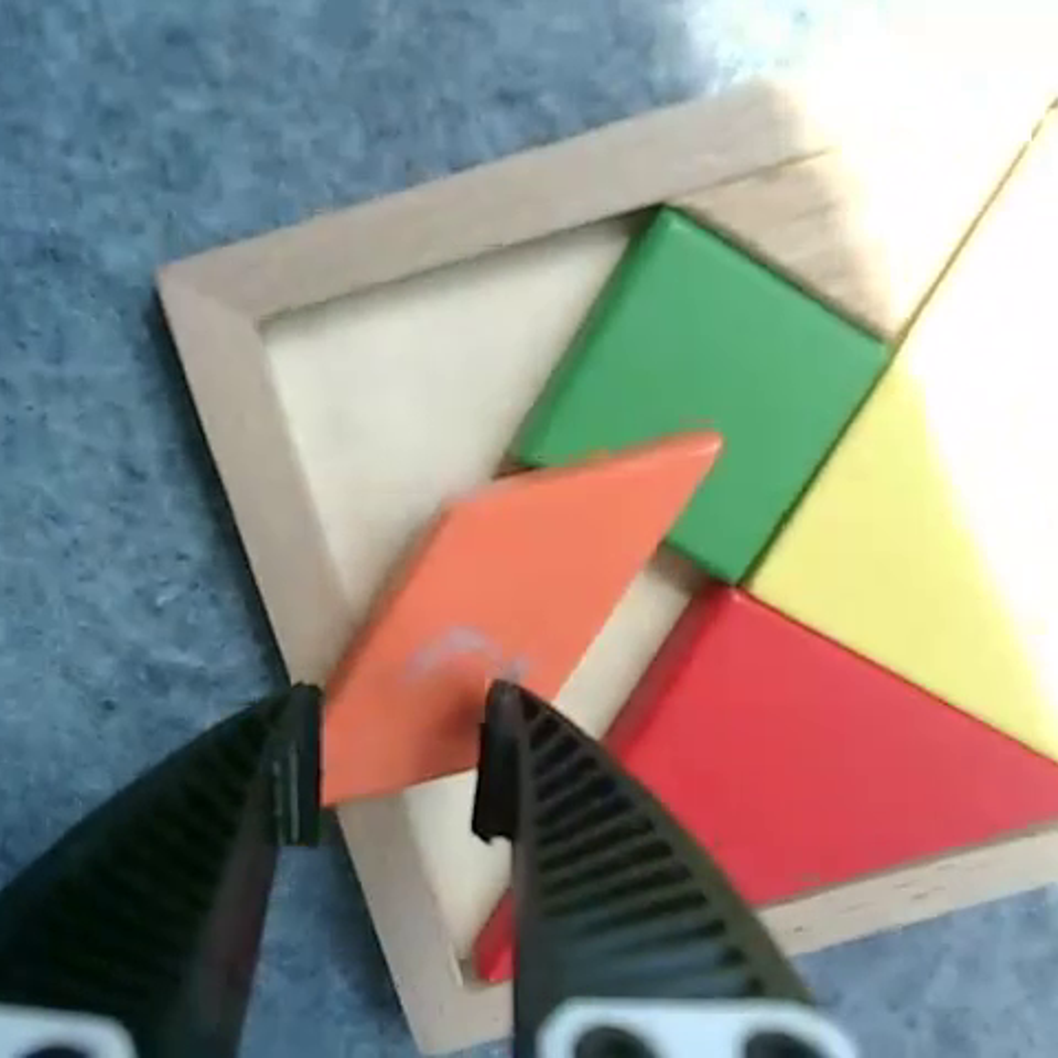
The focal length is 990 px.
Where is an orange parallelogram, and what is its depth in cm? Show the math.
Position in the image: (514, 587)
Edge pixels: (412, 547), (581, 660)
Apparent span = sqrt((581 - 412)^2 + (660 - 547)^2) = 203 px
True span ≈ 2.7 cm
Distance = focal length * true span / apparent span = 990 * 2.7 / 203 = 13.2 cm
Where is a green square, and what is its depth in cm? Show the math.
Position in the image: (704, 400)
Edge pixels: (583, 326), (818, 469)
Apparent span = sqrt((818 - 583)^2 + (469 - 326)^2) = 275 px
True span ≈ 3.6 cm
Distance = focal length * true span / apparent span = 990 * 3.6 / 275 = 13.0 cm
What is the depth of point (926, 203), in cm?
12.5
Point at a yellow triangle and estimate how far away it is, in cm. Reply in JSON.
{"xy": [904, 552], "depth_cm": 13.3}
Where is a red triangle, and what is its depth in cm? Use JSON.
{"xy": [801, 761], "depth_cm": 14.0}
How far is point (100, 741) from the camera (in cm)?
14.5
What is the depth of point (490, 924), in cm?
15.2
